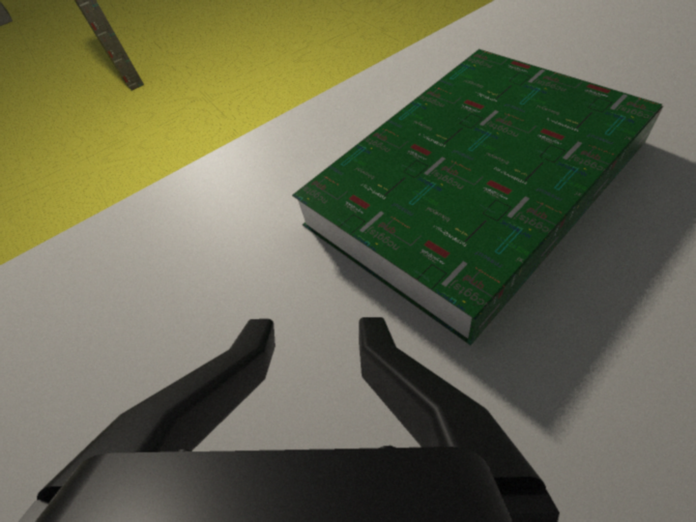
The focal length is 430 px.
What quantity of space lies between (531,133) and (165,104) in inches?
70.08

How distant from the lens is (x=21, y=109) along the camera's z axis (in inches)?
73.90

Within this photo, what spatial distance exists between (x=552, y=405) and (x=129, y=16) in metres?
2.837

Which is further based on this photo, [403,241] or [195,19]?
[195,19]

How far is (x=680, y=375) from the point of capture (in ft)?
0.629

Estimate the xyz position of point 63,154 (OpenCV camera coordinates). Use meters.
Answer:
(-1.077, -0.404, 1.623)

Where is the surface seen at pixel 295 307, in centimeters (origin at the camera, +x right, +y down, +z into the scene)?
(-3.0, 2.6, 24.2)

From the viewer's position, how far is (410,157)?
0.261 meters

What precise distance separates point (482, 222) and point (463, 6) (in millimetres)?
1995

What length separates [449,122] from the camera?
0.903ft

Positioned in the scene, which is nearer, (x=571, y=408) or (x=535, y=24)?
(x=571, y=408)

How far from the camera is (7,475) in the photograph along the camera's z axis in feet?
0.688

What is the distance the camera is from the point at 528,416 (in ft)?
0.627

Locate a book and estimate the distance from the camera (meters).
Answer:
(475,184), 0.240 meters

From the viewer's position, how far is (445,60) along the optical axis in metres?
0.369

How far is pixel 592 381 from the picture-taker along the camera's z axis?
0.642 feet

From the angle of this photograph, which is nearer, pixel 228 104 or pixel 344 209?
pixel 344 209

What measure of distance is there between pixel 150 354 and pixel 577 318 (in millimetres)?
227
